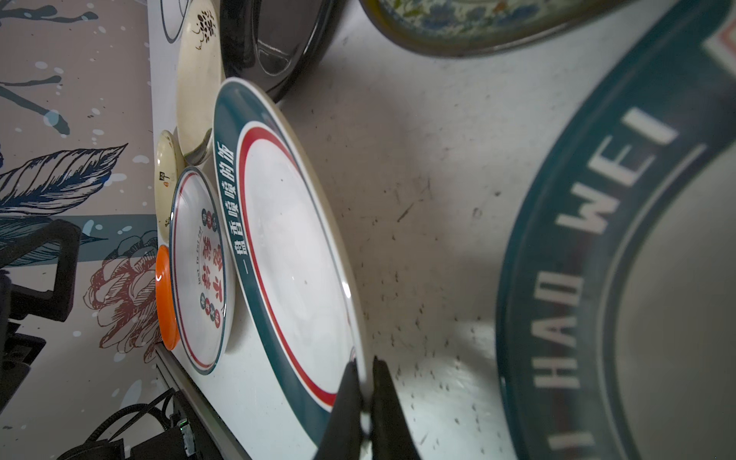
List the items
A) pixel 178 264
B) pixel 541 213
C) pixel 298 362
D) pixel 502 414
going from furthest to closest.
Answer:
pixel 178 264 > pixel 298 362 > pixel 502 414 > pixel 541 213

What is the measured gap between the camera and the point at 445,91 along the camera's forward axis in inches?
3.95

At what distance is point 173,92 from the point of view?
400mm

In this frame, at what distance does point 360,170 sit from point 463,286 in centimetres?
7.1

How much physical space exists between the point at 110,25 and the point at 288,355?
76.3 centimetres

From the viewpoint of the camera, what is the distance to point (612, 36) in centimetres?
6.9

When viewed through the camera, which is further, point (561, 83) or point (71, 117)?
point (71, 117)

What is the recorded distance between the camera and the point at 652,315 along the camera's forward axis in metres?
0.063

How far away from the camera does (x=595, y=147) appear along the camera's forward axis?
0.061 meters

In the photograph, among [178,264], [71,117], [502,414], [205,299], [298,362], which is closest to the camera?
[502,414]

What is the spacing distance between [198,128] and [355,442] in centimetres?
34.8

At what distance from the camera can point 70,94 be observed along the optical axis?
1.622 ft

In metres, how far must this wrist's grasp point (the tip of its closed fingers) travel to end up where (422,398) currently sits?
0.037

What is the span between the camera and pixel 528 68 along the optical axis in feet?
0.269

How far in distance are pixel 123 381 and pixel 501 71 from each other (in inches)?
31.54

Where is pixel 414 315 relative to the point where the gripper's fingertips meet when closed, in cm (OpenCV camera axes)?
(2.2, -1.4, 2.0)

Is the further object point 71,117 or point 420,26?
point 71,117

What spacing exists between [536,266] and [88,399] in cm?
79.4

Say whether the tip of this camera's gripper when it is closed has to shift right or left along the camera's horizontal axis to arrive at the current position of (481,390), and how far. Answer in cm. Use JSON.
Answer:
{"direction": "right", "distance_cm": 4.3}

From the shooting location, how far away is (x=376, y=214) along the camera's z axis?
0.414 feet

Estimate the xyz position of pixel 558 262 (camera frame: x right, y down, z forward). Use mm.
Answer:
(51, 9, 68)

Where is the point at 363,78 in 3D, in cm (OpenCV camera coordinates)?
(-0.2, -6.9, 12.8)

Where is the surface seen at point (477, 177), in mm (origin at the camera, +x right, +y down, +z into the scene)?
(40, -16, 93)

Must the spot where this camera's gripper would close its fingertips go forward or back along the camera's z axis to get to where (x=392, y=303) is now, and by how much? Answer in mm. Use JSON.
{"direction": "forward", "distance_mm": 28}

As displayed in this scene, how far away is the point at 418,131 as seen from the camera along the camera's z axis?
0.109m

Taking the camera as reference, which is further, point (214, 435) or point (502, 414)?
point (214, 435)

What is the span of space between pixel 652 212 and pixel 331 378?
0.143 m
